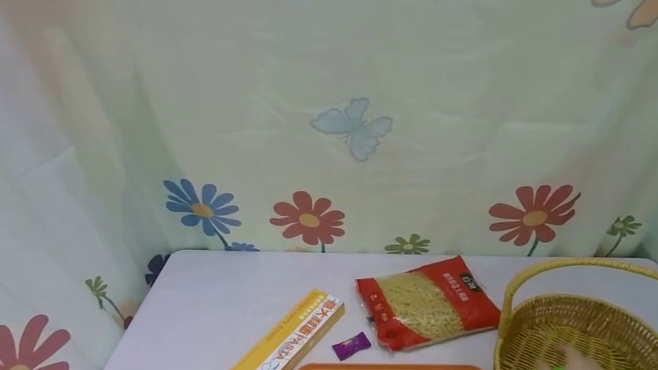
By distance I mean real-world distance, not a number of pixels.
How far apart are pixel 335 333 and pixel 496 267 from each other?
391mm

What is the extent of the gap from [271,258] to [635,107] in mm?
712

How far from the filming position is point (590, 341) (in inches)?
25.01

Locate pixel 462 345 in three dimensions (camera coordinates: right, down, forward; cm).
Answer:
(22.3, 29.8, 66.1)

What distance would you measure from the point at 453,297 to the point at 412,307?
0.245 feet

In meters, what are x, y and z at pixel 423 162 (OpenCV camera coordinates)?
(0.160, -0.041, 0.713)

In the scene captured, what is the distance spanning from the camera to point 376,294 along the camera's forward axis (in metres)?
0.719

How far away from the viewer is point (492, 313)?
676 millimetres

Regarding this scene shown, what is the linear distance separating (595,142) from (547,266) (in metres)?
0.288

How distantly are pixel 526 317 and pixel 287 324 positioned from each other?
0.398 meters

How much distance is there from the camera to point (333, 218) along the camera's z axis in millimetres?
814

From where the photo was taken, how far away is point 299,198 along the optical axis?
2.614ft

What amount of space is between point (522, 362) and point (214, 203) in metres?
0.621

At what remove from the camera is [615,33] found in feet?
1.846

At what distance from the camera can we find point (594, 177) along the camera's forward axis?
0.705 m

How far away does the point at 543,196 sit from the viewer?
0.720 m

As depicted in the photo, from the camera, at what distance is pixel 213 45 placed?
615 mm

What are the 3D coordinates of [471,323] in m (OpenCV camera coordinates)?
(0.239, 0.260, 0.670)
